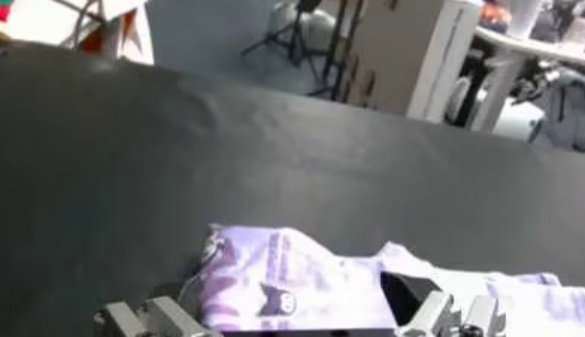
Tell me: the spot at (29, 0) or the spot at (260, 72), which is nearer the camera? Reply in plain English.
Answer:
The spot at (29, 0) is in front.
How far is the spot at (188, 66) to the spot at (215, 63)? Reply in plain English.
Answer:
Straight line: 0.7 ft.
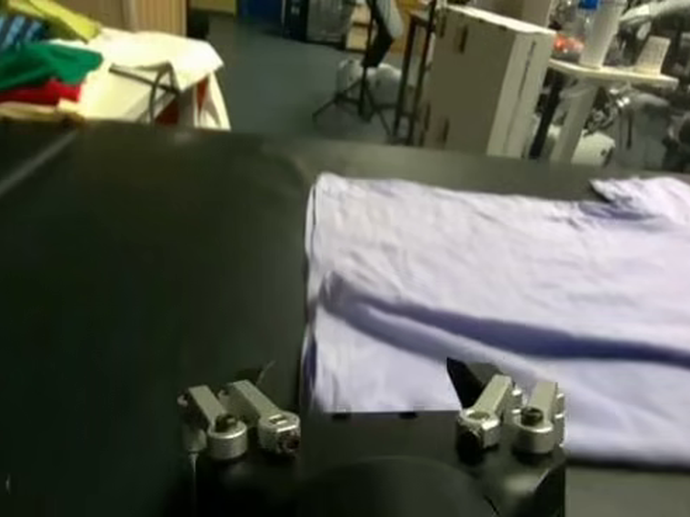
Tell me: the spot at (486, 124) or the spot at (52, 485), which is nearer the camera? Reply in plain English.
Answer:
The spot at (52, 485) is in front.
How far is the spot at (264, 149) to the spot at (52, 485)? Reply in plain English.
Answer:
Straight line: 1.3 ft.
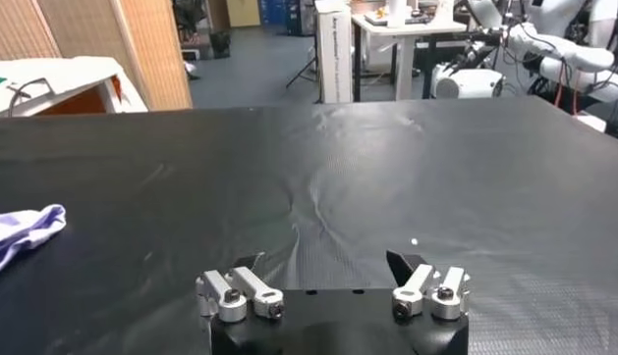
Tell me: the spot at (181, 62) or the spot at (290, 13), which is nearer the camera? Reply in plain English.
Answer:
The spot at (181, 62) is in front.
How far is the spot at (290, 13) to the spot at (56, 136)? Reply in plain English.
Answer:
Straight line: 20.2 ft.
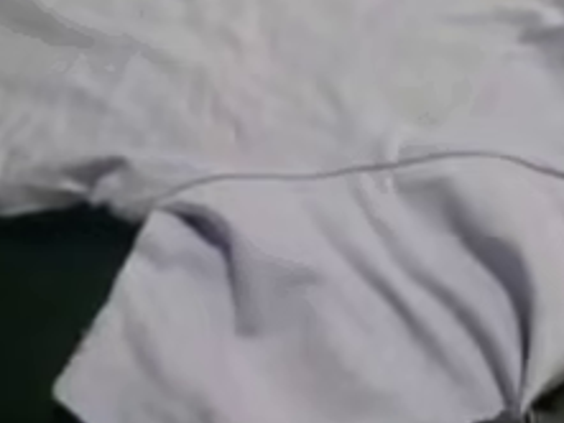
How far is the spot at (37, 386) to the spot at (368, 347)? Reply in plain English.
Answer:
Straight line: 0.4 ft.
